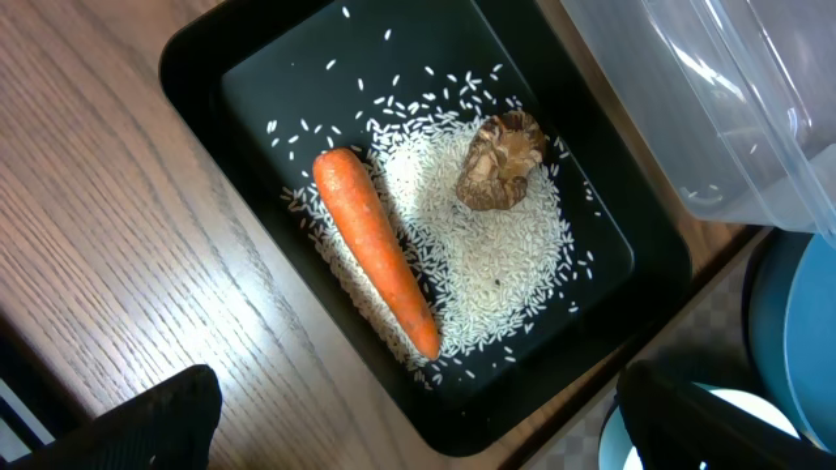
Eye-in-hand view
With the gripper at the image centre, which of its sides is less likely to bump the black tray @ column 244, row 59, left or right?
right
A vertical line starts at the photo's centre and slides sideways. To reach a side edge without ever crossing the black tray @ column 244, row 59, which way should it slide, right or left?
right
